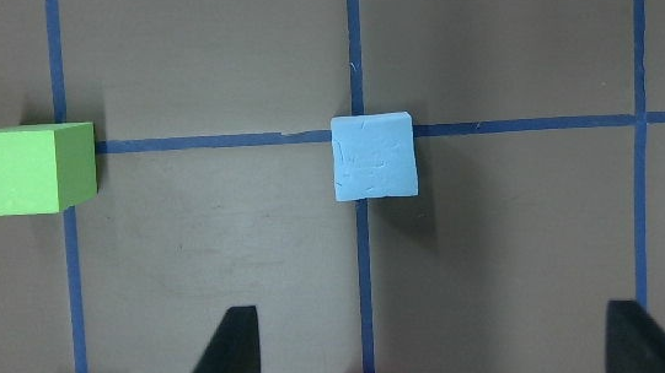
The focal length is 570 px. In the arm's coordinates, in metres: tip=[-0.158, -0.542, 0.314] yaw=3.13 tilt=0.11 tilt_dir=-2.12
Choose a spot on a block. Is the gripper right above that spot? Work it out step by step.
Block: at (41, 165)
Spot straight below the gripper: (384, 184)
Gap right in the picture ≈ -0.244 m
Gap up in the picture ≈ 0.021 m
Picture right, in the arm's axes = (cos(yaw), sin(yaw)) = (cos(3.13), sin(3.13)) = (-1.000, 0.012)
Picture up, in the arm's axes = (-sin(yaw), cos(yaw)) = (-0.012, -1.000)
Move = gap right × picture right + gap up × picture up = -0.244 × (-1.000, 0.012) + 0.021 × (-0.012, -1.000) = (0.244, -0.024) m
Target = tip + move = (-0.158, -0.542) + (0.244, -0.024) = (0.086, -0.566) m
Distance to move = √(0.244² + (-0.024)²) = 0.245 m
Lined up (within 0.02 m)? 0.245 ≥ 0.02, so no
